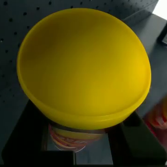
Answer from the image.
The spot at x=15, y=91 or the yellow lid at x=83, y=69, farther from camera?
The spot at x=15, y=91, I'd say.

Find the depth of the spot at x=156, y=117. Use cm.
Roughly 19.5 cm from the viewpoint.

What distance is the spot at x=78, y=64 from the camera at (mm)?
I'd say 73 mm.

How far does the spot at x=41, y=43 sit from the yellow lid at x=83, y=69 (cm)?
Looks like 2.6 cm.

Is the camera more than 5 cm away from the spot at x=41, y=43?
yes

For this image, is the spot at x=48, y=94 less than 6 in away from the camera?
yes

